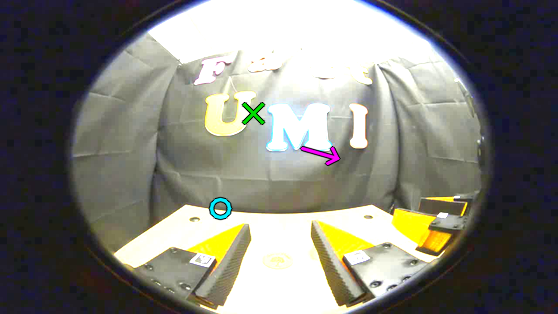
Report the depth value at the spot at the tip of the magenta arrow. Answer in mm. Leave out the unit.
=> 836
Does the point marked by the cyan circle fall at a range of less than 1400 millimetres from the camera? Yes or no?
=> Yes
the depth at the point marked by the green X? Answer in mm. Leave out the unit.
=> 823
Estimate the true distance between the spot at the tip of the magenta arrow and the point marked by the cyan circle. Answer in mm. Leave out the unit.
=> 838
